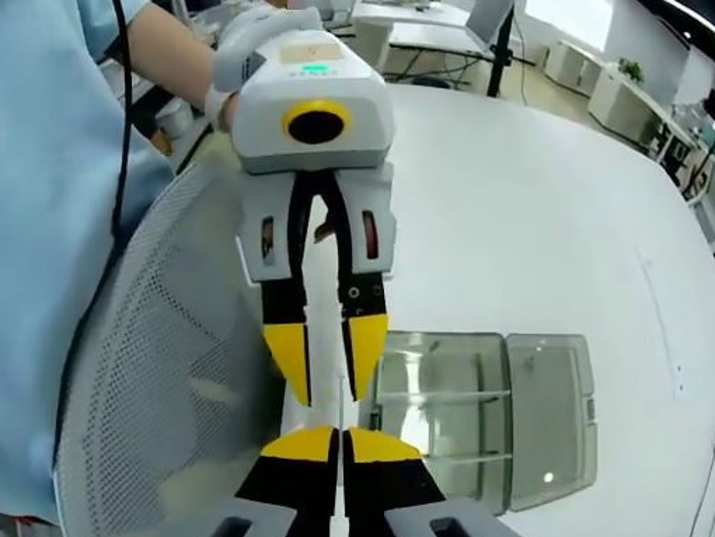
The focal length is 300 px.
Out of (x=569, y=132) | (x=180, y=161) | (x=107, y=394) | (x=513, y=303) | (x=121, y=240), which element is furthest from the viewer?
(x=180, y=161)

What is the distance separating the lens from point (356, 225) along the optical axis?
5.99 inches

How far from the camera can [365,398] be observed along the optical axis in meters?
0.25

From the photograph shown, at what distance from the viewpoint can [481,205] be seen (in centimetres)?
38.2

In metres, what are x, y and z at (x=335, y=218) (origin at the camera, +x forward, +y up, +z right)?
(0.160, 0.028, -0.012)

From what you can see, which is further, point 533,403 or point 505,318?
point 505,318

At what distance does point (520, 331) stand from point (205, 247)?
32.5cm

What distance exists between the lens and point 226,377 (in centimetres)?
24.9

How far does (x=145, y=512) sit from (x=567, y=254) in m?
0.54

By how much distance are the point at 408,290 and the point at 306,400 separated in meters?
0.19

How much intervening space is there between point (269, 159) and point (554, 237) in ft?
1.29

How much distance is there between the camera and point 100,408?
12.4 cm

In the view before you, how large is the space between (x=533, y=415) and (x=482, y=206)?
275 mm

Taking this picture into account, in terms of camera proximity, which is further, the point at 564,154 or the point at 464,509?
the point at 564,154

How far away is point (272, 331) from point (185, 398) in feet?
0.49

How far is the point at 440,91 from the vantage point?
0.59 m

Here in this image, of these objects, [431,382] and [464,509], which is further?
[431,382]

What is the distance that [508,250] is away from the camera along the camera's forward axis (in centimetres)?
34.0

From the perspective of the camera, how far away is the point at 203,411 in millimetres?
221

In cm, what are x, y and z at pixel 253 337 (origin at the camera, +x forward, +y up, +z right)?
(28.0, -6.8, -10.5)

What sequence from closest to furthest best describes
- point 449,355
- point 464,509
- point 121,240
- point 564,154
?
point 464,509 → point 121,240 → point 449,355 → point 564,154

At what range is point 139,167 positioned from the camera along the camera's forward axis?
0.17 m

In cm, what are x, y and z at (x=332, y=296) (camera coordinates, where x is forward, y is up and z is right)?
(30.5, -2.9, -2.5)
